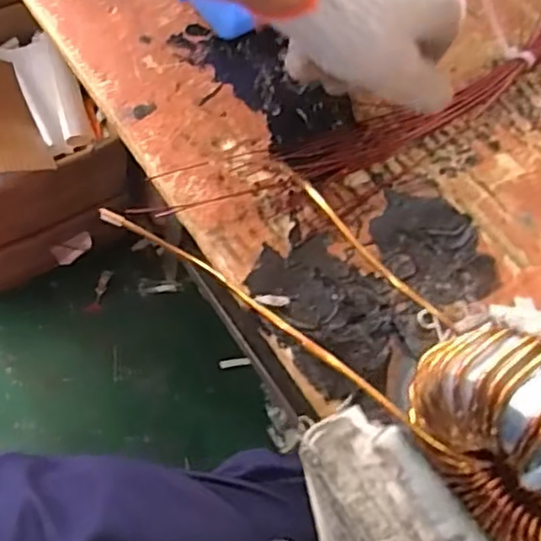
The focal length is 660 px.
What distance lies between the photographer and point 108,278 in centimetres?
115.5

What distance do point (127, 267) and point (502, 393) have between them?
101.1cm

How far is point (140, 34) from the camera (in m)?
0.450

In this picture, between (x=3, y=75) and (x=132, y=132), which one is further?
(x=3, y=75)

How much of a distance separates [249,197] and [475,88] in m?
0.179

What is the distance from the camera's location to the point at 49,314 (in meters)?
1.118

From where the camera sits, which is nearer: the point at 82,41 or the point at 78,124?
the point at 82,41

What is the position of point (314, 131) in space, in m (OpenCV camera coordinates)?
(0.027, -0.094, 0.446)

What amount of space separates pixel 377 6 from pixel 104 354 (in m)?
0.900

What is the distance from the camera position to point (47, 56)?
949mm

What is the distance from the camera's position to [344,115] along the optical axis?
1.476 feet

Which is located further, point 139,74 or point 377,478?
point 139,74

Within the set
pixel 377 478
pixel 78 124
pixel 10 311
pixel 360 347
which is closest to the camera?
pixel 377 478

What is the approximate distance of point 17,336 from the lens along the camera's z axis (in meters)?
1.095

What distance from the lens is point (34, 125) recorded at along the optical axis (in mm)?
931

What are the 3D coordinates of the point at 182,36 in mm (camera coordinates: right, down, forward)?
(-63, -168, 452)

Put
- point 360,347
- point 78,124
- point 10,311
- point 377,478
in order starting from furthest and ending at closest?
1. point 10,311
2. point 78,124
3. point 360,347
4. point 377,478

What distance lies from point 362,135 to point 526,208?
10.8cm

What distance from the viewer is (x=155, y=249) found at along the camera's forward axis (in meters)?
1.201

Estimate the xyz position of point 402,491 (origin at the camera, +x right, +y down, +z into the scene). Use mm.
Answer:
(41, 73, 251)

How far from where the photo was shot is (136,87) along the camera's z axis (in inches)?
17.13

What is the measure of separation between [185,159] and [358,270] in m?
0.126

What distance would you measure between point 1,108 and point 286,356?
741 mm
